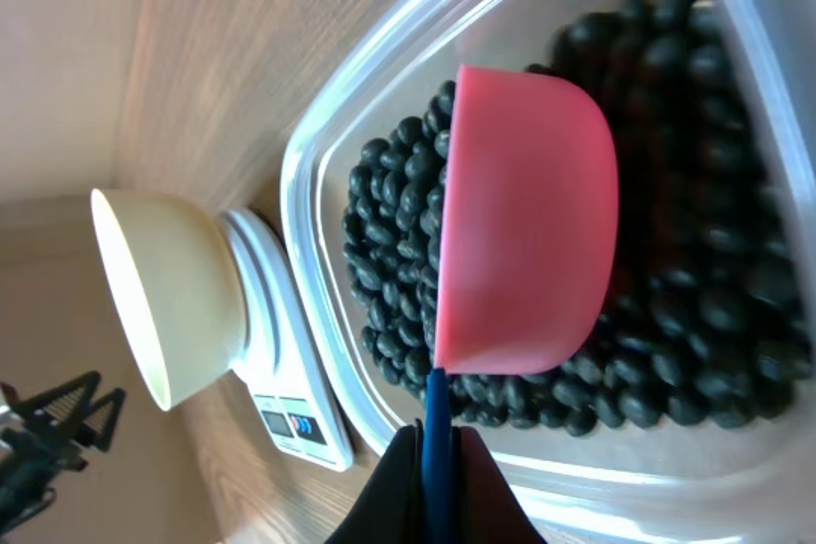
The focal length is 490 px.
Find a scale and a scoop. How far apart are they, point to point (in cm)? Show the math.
Scale: pixel (278, 367), depth ≈ 37.6 cm
Scoop: pixel (529, 225), depth ≈ 9.0 cm
Offset in the image plane ≈ 16.3 cm
Depth offset = 37.6 - 9.0 = 28.6 cm
Total distance = √(offset in the image plane² + depth offset²) = √(16.3² + 28.6²) = 32.9 cm
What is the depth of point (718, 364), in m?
0.09
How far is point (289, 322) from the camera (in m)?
0.35
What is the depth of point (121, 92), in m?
0.67
